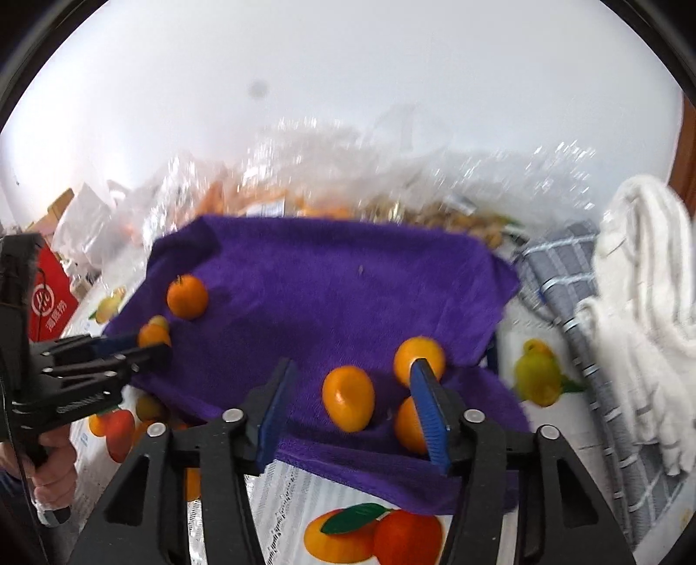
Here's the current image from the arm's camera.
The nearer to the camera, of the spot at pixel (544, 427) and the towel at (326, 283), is the spot at pixel (544, 427).
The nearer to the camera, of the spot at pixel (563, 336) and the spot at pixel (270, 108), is the spot at pixel (563, 336).
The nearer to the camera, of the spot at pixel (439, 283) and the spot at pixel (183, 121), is the spot at pixel (439, 283).
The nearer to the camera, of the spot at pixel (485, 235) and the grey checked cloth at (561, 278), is the grey checked cloth at (561, 278).
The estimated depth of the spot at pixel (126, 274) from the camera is 0.290 meters.
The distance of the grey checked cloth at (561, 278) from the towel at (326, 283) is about 0.222 meters.
